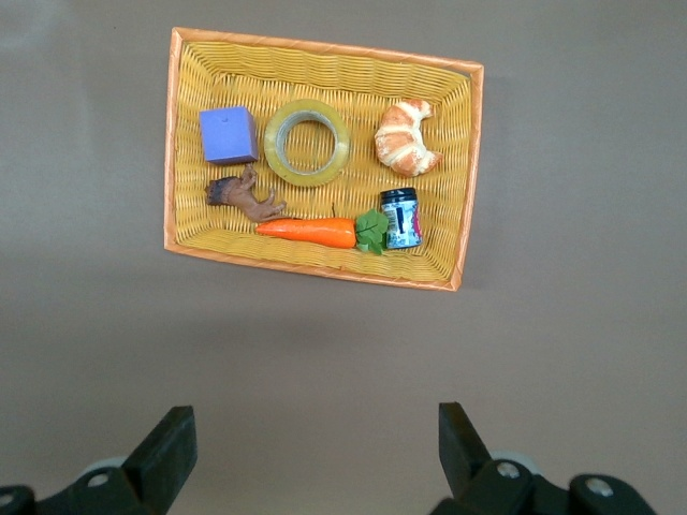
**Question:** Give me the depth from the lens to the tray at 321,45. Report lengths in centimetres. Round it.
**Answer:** I'd say 51 centimetres.

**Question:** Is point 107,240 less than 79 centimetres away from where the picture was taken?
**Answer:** Yes.

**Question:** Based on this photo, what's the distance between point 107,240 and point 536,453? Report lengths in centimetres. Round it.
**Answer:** ~72 centimetres

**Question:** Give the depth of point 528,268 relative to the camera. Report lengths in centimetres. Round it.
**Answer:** I'd say 60 centimetres.

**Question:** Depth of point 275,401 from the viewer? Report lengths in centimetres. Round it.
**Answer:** It's about 63 centimetres away.

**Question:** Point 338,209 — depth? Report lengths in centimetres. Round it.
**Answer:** Looks like 60 centimetres.

